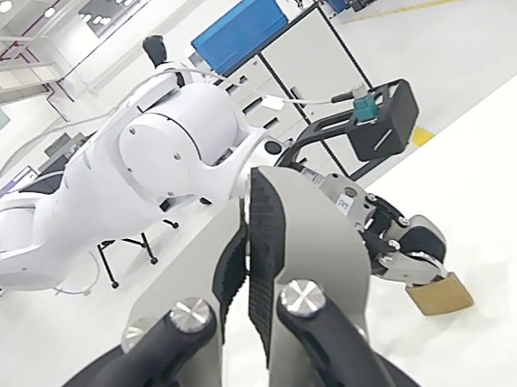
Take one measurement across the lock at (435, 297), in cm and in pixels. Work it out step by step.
Physical size ≈ 4.3 cm
Endpoints: (414, 303), (466, 290)
Size in pixels = √((466 - 414)² + (303 - 290)²) = 54 px
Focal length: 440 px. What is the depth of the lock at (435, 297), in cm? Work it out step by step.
Depth = focal length × physical size / size in pixels = 440 × 4.3 / 54 = 35.0 cm
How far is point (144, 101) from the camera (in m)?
0.379
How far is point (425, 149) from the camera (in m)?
0.601
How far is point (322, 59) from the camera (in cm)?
192.4
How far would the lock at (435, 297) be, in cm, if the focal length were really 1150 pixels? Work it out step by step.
Depth = focal length × physical size / size in pixels = 1150 × 4.3 / 54 = 91.6 cm
